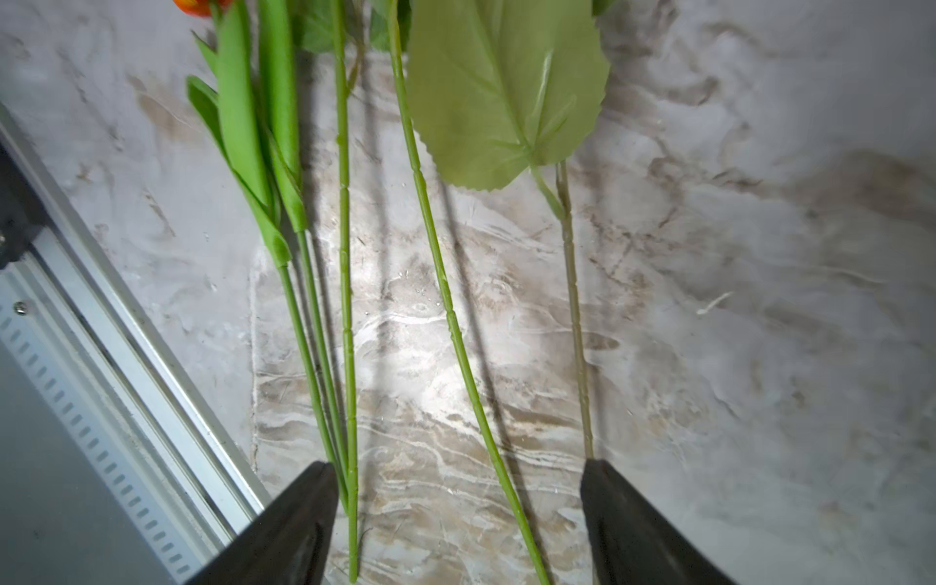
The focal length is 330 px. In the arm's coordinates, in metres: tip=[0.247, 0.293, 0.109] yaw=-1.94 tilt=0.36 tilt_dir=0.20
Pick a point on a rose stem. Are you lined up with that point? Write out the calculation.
Rose stem: pixel (443, 283)
Spot straight below the gripper: (496, 358)
Offset right in the image ~ -0.027 m
Offset up in the image ~ 0.041 m
Image right, in the arm's axes = (cos(yaw), sin(yaw)) = (cos(-1.94), sin(-1.94)) = (-0.361, -0.933)
Image up, in the arm's axes = (-sin(yaw), cos(yaw)) = (0.933, -0.361)
Move = offset right * image right + offset up * image up = -0.027 * (-0.361, -0.933) + 0.041 * (0.933, -0.361) = (0.048, 0.010) m
Goal = tip + move = (0.247, 0.293) + (0.048, 0.010) = (0.295, 0.303) m
Distance to move = sqrt(0.048**2 + 0.010**2) = 0.049 m
Lined up (within 0.02 m)? 0.049 >= 0.02, so no
